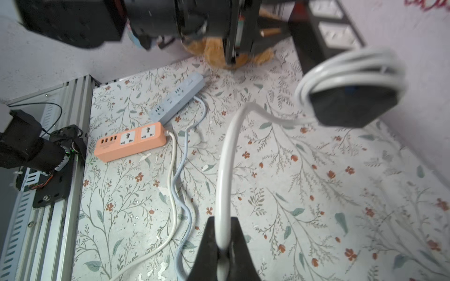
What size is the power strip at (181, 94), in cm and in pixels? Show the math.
Actual span: about 17.3 cm
Edges: (153, 121), (202, 75)
Span in pixels = sqrt((202 - 153)^2 + (121 - 75)^2) = 67 px
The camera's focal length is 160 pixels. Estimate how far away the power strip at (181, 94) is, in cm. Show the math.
Depth = focal length * actual span / span in pixels = 160 * 17.3 / 67 = 41.3 cm
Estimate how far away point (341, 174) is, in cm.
32.4
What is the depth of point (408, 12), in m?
0.302
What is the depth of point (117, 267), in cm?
28.6
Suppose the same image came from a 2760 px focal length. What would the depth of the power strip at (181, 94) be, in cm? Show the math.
Depth = focal length * actual span / span in pixels = 2760 * 17.3 / 67 = 712.7 cm
